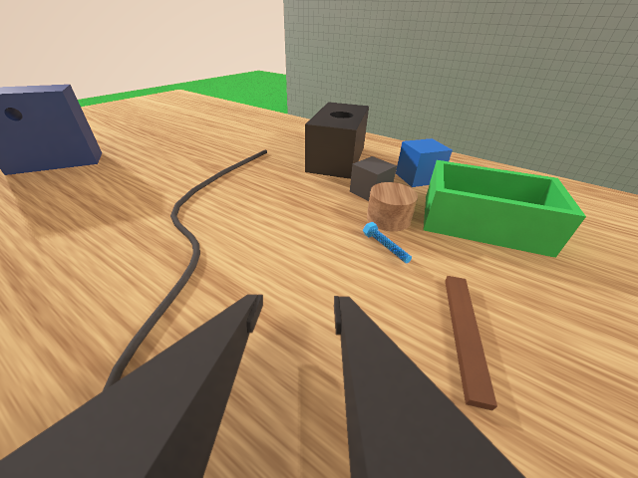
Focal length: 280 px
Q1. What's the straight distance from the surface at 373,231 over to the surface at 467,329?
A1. 8 centimeters

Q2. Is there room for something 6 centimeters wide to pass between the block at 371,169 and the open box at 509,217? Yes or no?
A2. no

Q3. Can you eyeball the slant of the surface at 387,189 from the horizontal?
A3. 0°

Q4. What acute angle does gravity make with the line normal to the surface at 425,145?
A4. 0°

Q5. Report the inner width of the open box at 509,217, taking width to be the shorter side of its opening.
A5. 4 centimeters

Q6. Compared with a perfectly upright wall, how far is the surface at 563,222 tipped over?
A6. 0°

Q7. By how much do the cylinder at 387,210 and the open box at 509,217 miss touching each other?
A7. 1 centimeter

